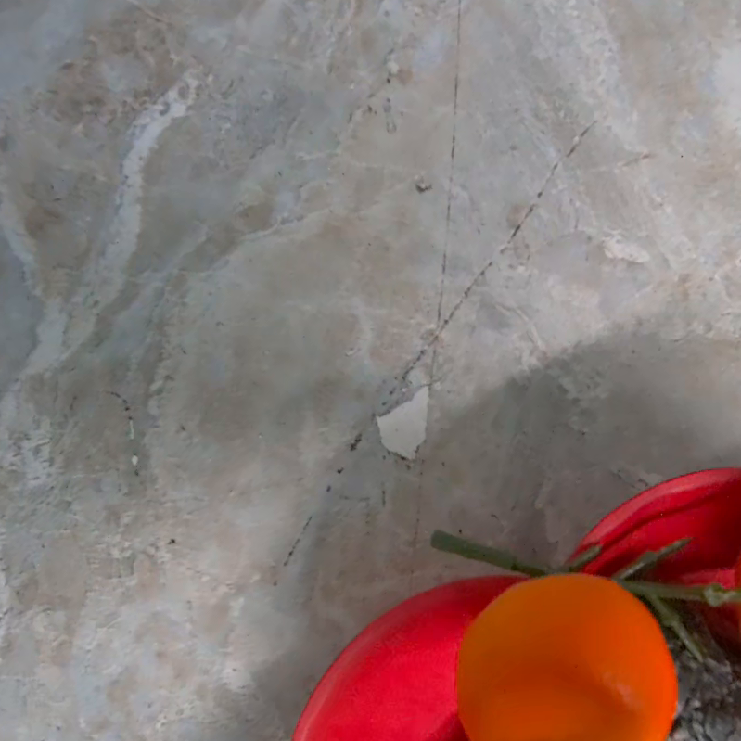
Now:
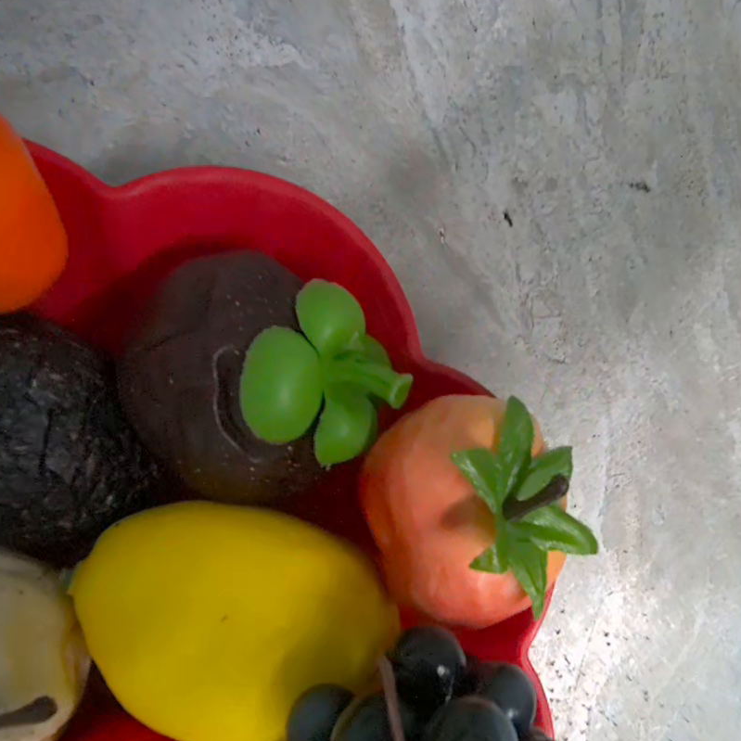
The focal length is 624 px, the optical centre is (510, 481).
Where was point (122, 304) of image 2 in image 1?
out of view
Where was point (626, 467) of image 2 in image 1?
out of view
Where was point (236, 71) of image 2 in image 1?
out of view
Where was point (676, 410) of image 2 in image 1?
out of view
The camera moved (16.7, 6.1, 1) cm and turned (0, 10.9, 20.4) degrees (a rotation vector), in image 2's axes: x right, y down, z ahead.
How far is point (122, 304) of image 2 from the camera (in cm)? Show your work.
Match in image 1: out of view, so can't triangulate
Depth ~ 18.0 cm
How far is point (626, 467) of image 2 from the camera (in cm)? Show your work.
Match in image 1: out of view, so can't triangulate
Depth ~ 24.9 cm
